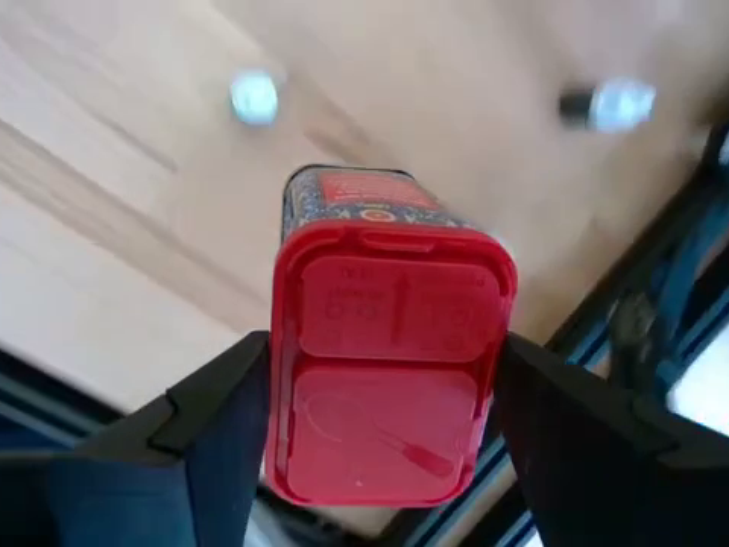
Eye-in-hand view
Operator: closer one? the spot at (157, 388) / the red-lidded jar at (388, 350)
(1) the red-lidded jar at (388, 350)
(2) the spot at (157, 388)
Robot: 1
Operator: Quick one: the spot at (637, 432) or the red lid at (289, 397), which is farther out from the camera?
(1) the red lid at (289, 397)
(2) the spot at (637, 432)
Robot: 1
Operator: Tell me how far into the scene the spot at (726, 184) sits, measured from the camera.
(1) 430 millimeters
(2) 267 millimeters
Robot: 2
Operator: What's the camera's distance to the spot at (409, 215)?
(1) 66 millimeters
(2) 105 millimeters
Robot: 2
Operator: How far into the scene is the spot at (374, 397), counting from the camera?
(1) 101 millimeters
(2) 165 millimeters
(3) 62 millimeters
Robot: 1
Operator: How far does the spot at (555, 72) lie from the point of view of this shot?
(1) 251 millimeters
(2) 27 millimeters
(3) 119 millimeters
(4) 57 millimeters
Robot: 1
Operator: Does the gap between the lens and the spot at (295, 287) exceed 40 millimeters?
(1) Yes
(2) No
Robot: 1
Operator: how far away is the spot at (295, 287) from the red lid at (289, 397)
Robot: 24 millimeters
